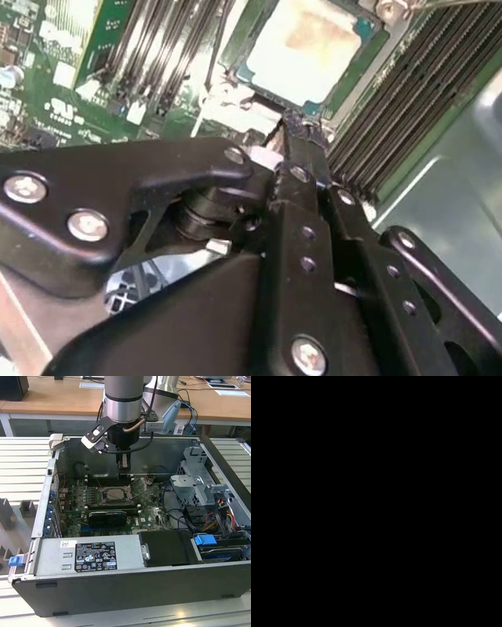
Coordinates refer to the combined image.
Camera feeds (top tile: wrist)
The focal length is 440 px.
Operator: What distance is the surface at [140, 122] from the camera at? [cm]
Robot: The depth is 21.0 centimetres.
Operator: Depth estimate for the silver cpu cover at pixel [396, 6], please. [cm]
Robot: Roughly 18.7 centimetres.
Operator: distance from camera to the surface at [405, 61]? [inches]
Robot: 8.0 inches, roughly.
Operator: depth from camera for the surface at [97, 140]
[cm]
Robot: The depth is 23.7 centimetres.
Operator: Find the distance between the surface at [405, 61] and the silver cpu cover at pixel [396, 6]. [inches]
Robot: Straight line: 1.1 inches.
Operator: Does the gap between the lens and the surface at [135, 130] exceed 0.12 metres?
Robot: yep
